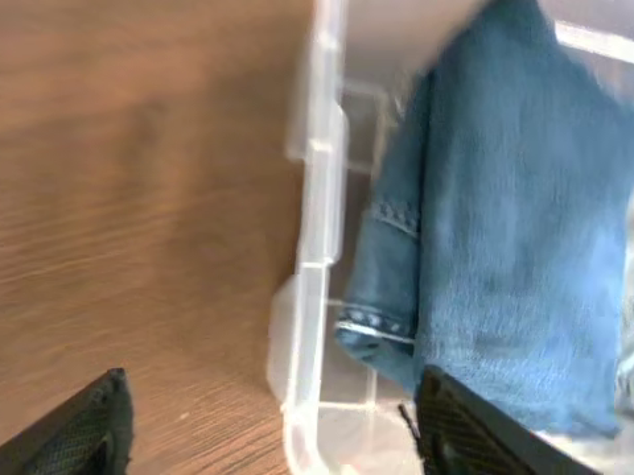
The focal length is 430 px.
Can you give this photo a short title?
Folded Denim in a Clear Bin
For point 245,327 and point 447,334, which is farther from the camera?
point 245,327
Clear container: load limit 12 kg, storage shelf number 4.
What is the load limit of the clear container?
The clear container's load limit is 12 kg.
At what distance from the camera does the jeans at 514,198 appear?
228 millimeters
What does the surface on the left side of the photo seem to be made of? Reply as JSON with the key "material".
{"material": "wood"}
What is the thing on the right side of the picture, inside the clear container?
Folded blue denim clothing
